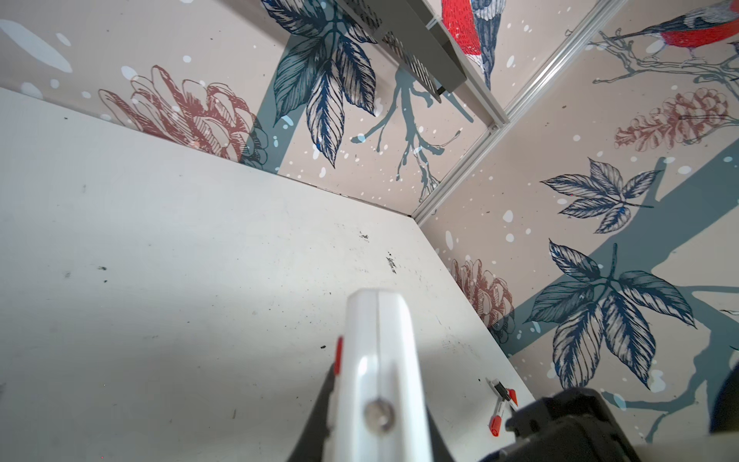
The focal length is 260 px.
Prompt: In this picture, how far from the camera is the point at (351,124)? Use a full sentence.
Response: The camera's distance to the point at (351,124) comes out to 63.9cm.

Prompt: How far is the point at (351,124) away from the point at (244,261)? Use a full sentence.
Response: The direct distance between the point at (351,124) and the point at (244,261) works out to 40.8cm.

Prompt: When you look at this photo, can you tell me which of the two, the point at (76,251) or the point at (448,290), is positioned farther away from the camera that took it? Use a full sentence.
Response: From the camera's viewpoint, the farther of the point at (76,251) and the point at (448,290) is the point at (448,290).

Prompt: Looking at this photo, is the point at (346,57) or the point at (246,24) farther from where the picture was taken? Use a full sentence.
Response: Depth comparison of the point at (346,57) and the point at (246,24): the farther is the point at (346,57).

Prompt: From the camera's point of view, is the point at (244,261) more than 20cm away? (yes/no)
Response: Yes

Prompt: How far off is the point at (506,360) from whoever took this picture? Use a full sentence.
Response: The depth of the point at (506,360) is 67.5cm.

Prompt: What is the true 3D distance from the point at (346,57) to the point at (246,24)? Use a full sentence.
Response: The estimated distance from the point at (246,24) to the point at (346,57) is 18.7cm.

